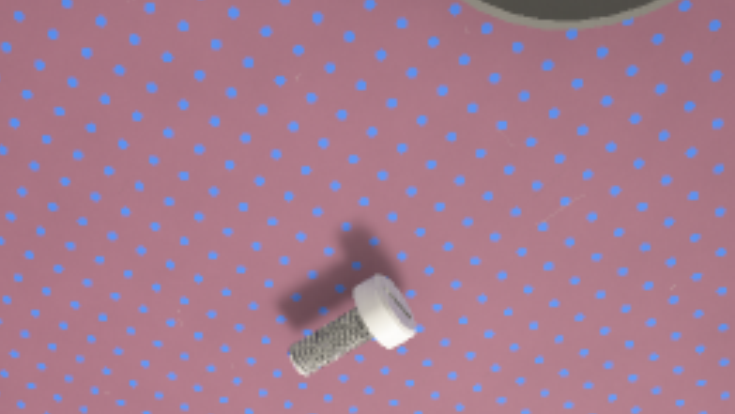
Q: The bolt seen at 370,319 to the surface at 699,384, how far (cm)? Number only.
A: 16.8
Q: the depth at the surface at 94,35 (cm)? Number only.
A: 30.3
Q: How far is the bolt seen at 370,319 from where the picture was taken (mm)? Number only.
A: 338
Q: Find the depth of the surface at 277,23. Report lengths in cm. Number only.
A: 30.6
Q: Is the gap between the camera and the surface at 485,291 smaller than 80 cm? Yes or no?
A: yes
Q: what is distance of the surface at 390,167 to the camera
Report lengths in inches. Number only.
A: 13.3
